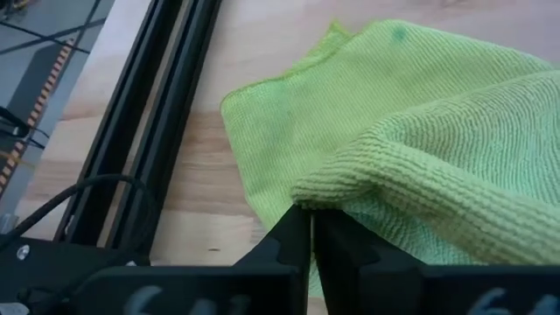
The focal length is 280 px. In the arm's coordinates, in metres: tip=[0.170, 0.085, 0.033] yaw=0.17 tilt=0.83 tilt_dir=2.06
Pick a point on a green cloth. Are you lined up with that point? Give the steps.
Green cloth: at (399, 132)
Spot straight below the gripper: (309, 209)
Error right in the picture ≈ 0.038 m
Error up in the picture ≈ 0.026 m
Picture right, in the arm's axes = (cos(yaw), sin(yaw)) = (cos(0.17), sin(0.17)) = (0.986, 0.169)
Picture up, in the arm's axes = (-sin(yaw), cos(yaw)) = (-0.169, 0.986)
Move = error right * picture right + error up * picture up = 0.038 * (0.986, 0.169) + 0.026 * (-0.169, 0.986) = (0.033, 0.032) m
New position = tip + move = (0.170, 0.085) + (0.033, 0.032) = (0.203, 0.117) m
Length of the move = sqrt(0.033^2 + 0.032^2) = 0.046 m
Lined up (within 0.02 m)? 0.046 >= 0.02, so no
